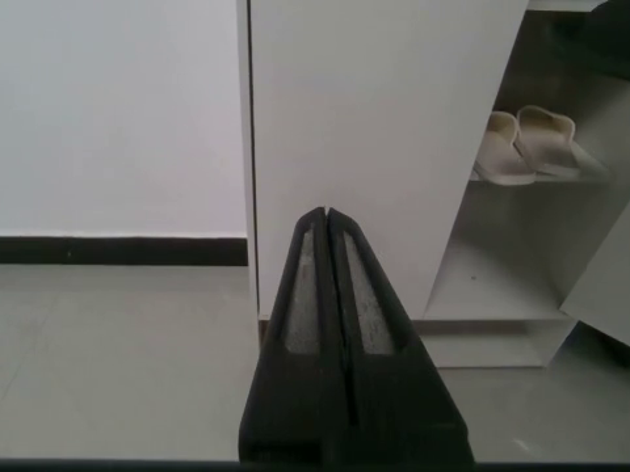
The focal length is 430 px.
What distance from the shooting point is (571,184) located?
656 mm

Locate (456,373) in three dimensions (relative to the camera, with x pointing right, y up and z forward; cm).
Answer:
(23.3, -22.8, 72.6)

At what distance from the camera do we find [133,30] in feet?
1.973

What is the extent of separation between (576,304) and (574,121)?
0.877 ft

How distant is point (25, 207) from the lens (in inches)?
30.28

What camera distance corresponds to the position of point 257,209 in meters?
0.472

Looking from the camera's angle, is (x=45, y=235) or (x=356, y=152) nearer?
(x=356, y=152)

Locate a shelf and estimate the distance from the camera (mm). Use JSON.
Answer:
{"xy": [595, 180], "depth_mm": 579}

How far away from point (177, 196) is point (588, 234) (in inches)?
25.67

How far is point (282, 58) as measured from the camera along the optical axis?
375 millimetres

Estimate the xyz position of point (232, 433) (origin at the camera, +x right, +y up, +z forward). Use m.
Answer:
(-0.119, -0.286, 0.615)

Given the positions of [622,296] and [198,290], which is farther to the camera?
[198,290]

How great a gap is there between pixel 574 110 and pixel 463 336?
1.290ft

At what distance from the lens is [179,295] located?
80.8 cm

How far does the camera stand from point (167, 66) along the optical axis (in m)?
0.634

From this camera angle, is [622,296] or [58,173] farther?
[58,173]

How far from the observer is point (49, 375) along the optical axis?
66.7 cm

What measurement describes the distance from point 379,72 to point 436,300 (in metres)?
0.378
